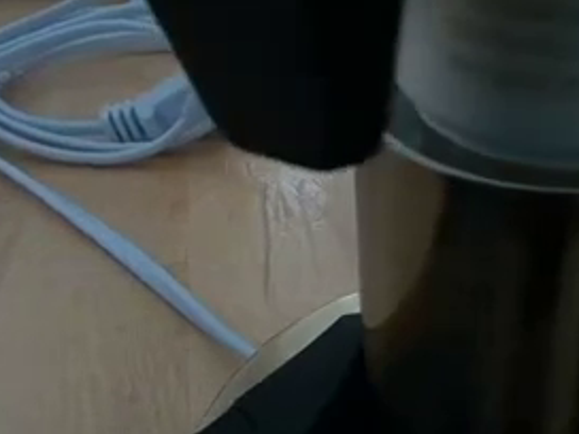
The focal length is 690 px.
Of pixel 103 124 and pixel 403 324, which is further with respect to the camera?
pixel 103 124

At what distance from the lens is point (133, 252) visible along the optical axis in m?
0.21

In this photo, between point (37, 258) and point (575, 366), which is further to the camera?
point (37, 258)

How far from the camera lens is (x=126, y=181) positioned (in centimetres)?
24.6

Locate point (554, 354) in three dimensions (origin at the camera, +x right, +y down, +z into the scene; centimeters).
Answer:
(2.6, 1.3, 6.4)

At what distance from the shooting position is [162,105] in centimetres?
25.7

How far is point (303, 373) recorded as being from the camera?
0.09 meters

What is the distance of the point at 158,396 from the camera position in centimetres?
16.1

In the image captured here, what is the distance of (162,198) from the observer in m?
0.23

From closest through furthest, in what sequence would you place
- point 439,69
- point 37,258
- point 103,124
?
point 439,69
point 37,258
point 103,124

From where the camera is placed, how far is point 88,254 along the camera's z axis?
0.21 m

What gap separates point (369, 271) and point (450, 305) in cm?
1.2

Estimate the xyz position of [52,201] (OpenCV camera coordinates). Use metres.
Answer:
(-0.071, -0.005, 0.232)

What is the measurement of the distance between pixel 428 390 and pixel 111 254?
15.0 centimetres

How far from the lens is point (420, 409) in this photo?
0.244 ft

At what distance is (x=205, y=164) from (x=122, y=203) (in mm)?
32

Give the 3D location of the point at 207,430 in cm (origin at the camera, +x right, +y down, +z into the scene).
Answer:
(-0.8, 2.1, 7.2)

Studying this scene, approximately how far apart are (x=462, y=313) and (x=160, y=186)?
0.19 metres

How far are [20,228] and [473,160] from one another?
0.19m

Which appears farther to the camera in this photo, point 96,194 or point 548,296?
point 96,194

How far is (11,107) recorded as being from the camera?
0.31m

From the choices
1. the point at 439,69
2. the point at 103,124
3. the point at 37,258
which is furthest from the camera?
the point at 103,124
